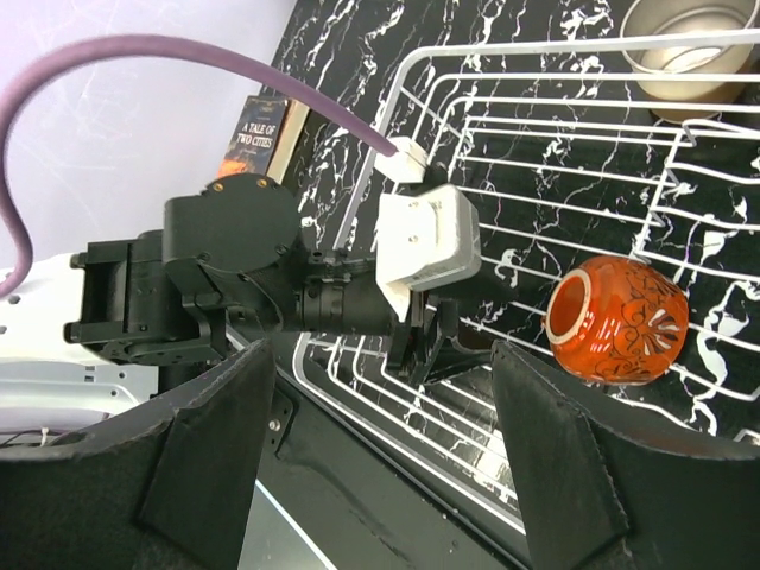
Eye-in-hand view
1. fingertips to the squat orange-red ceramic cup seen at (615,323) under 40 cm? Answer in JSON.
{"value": true}
